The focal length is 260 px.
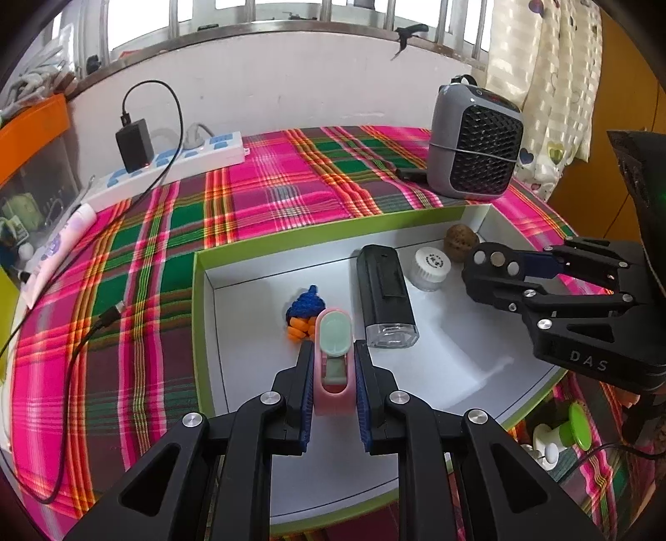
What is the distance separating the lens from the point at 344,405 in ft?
0.324

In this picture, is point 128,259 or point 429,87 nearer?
point 128,259

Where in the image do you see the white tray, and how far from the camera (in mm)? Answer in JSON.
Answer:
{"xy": [258, 341], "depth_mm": 139}

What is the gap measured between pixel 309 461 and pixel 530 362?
15.7 centimetres

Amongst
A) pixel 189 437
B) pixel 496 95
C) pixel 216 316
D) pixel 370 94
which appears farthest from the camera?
pixel 370 94

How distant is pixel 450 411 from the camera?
118 mm

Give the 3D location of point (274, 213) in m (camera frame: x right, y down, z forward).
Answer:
(-0.052, -0.062, 0.217)

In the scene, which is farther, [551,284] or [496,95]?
[496,95]

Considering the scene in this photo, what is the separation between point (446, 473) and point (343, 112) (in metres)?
0.563

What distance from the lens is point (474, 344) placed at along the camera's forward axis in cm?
14.5

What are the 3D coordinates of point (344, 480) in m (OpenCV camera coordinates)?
(0.006, 0.093, 0.095)

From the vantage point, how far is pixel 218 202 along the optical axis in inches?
9.04

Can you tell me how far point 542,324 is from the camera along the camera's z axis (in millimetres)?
88

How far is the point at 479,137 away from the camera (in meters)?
0.193

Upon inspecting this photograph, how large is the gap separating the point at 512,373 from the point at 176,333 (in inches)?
8.60

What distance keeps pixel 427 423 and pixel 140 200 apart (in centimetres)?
35.1

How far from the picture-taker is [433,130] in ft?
0.699

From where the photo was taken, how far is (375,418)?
72mm
